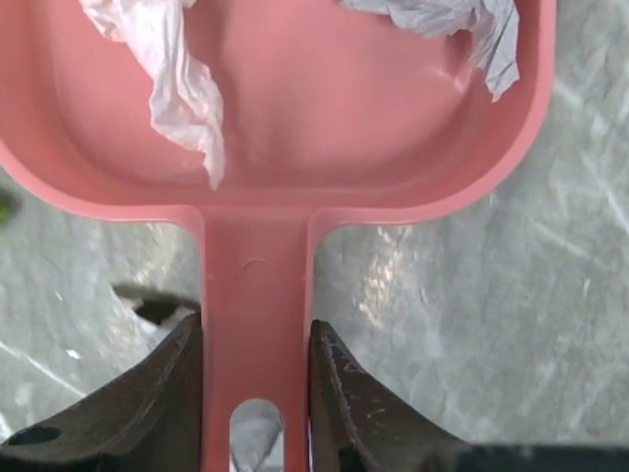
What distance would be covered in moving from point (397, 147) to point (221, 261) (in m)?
0.063

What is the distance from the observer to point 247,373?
0.133 metres

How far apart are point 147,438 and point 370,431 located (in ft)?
0.099

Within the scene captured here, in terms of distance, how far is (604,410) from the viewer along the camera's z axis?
0.198 metres

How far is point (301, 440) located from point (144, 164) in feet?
0.286

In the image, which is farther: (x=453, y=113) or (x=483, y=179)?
(x=453, y=113)

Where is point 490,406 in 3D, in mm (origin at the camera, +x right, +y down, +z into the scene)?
(59, 58, 196)

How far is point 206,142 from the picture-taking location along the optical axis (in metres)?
0.148

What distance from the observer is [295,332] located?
0.135m

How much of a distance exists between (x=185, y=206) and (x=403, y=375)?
98mm

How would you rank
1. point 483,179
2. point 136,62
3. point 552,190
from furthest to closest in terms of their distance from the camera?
point 552,190 → point 136,62 → point 483,179

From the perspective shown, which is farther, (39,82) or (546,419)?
(546,419)

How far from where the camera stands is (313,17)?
162mm

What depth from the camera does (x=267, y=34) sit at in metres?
0.162

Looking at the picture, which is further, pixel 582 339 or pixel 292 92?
pixel 582 339

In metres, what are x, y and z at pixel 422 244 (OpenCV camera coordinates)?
(0.034, 0.003, 0.183)

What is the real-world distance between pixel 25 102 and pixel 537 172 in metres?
0.148

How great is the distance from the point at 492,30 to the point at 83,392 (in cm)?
16.3

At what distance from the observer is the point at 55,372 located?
185mm

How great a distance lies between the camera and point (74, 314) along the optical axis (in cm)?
18.2

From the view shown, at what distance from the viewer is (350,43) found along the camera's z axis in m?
0.163

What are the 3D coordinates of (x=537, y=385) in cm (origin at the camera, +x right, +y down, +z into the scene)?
(7.5, 5.0, 19.5)

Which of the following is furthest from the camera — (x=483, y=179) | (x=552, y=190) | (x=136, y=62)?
(x=552, y=190)
